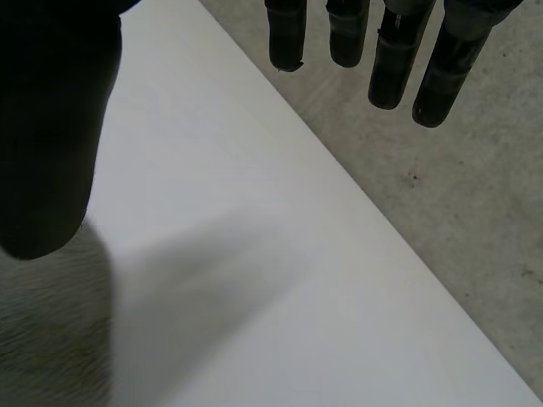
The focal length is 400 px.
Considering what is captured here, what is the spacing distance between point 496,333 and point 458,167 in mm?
256

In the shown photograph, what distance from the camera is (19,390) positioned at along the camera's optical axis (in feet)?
0.667

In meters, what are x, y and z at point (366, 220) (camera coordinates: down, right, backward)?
(0.025, 0.141, -0.586)

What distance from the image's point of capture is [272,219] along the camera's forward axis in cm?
44.1

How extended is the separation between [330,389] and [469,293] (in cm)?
36.2

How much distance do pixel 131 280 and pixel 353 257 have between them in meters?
0.292

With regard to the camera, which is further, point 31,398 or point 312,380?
point 312,380

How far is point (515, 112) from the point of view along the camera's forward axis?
1.682 ft

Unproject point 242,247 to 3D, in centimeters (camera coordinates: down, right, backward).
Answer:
(4.2, -2.8, -38.0)

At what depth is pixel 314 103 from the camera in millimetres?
663

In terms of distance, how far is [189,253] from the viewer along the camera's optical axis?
0.335 meters

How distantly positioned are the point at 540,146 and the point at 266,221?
1.221ft

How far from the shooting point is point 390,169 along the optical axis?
0.618m

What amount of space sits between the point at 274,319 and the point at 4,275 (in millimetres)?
206

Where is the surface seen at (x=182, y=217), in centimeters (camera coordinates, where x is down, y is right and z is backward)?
(1.3, -8.0, -35.7)

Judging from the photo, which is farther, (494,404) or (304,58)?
(304,58)

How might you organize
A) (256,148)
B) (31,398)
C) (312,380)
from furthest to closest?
(256,148)
(312,380)
(31,398)

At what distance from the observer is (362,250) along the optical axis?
0.519 meters

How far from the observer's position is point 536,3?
0.477 metres

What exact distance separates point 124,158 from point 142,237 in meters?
0.087

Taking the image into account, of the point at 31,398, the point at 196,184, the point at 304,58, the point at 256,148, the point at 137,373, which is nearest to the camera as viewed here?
the point at 31,398

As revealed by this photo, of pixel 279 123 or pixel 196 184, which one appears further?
pixel 279 123

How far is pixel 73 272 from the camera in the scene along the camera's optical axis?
0.262 meters
